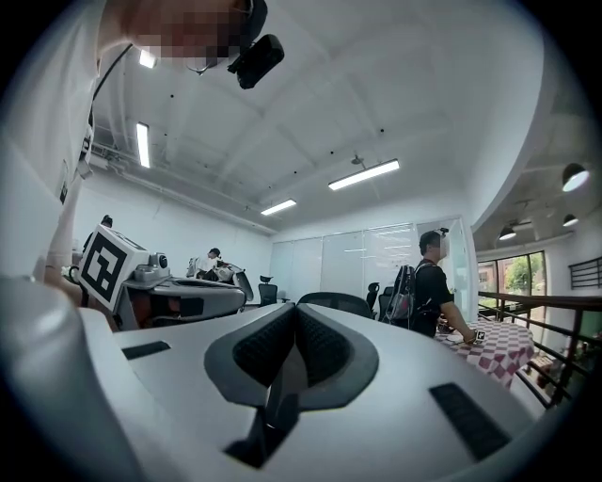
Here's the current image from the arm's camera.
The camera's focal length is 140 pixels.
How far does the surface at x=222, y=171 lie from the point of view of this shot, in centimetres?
340.2
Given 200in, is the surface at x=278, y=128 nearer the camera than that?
Yes
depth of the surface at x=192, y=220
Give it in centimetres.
350.5
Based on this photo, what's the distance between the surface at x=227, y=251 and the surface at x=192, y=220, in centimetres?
137.6
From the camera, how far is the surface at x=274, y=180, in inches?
144.9
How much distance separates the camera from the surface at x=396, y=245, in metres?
2.518
